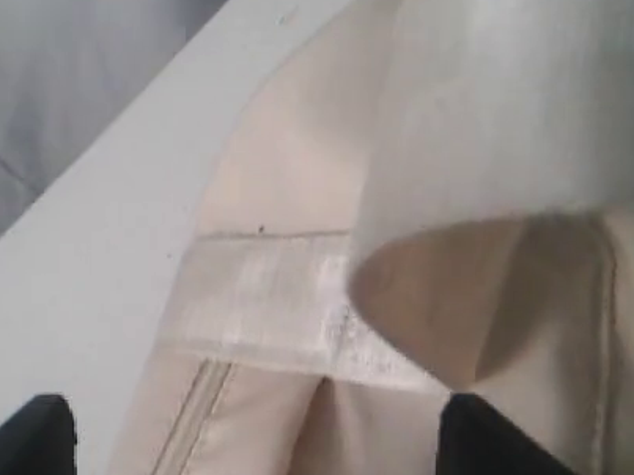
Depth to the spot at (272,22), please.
0.399 metres
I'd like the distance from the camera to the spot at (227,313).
0.216 metres
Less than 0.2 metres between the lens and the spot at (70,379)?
No
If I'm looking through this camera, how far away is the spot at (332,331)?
0.195 metres
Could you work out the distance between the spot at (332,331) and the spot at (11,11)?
0.313 metres
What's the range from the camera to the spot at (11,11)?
0.413 metres
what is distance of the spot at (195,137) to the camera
0.382 metres
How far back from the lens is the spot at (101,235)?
0.376 metres
